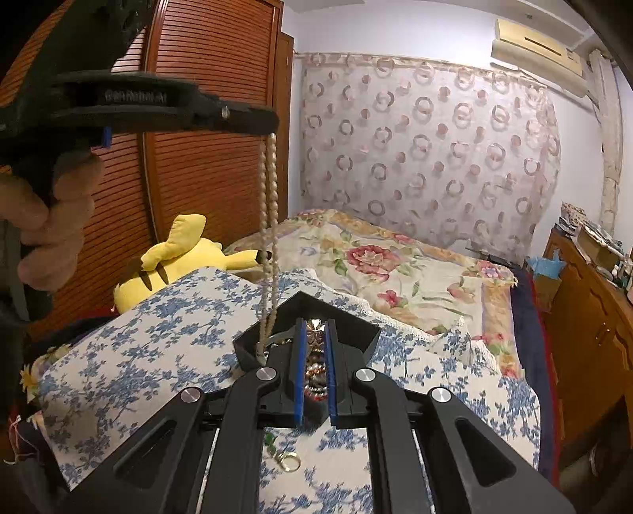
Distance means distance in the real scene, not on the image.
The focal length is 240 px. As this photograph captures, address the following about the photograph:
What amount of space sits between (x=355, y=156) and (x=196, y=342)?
1.996 metres

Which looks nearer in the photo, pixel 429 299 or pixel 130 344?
pixel 130 344

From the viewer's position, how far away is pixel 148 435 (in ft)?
0.145

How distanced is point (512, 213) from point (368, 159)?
1.289 meters

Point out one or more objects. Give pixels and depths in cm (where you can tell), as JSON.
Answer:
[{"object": "ring", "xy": [288, 462]}, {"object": "small flower-shaped charm", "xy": [315, 326]}, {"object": "bead necklace", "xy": [268, 222]}, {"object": "flowered cover", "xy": [158, 348], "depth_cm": 29.5}, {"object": "black box", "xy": [358, 333], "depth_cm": 30.0}]

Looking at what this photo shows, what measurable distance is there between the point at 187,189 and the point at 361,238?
914mm

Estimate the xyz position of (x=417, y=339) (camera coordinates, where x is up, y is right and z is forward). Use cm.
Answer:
(-21.1, 29.6, 64.6)

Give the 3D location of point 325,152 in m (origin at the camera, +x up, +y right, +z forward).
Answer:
(1.030, 0.087, 2.033)

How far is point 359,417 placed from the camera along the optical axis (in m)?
0.066

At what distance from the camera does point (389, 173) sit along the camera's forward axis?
72.99 inches

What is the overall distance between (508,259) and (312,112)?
2.149 m

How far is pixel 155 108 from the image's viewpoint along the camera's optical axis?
0.062 metres

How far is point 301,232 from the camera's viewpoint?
126.2cm

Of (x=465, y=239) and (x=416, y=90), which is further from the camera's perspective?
(x=465, y=239)

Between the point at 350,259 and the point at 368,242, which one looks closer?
the point at 350,259

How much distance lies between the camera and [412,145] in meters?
1.655

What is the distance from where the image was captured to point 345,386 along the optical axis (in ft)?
0.250

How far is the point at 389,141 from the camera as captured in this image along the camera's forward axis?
1.726 m
